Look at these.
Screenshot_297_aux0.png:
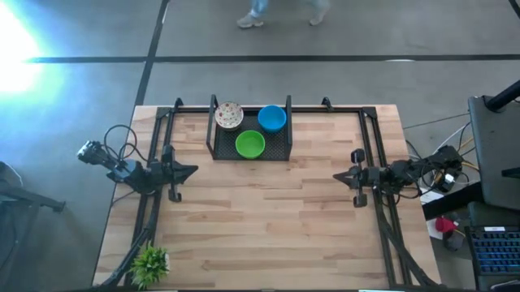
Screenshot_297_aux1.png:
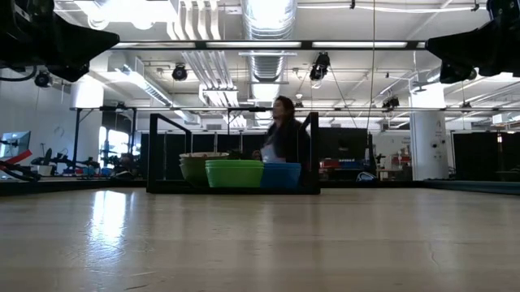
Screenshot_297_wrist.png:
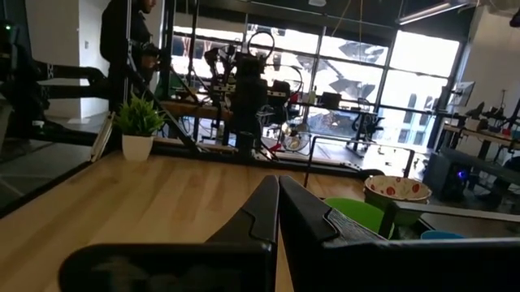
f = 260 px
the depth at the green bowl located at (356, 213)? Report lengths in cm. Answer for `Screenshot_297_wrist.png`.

around 48 cm

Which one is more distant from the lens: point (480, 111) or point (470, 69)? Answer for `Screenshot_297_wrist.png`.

point (470, 69)

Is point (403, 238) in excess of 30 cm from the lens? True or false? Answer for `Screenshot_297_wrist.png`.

true

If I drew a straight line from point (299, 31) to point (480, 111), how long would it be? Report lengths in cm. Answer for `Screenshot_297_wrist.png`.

around 270 cm

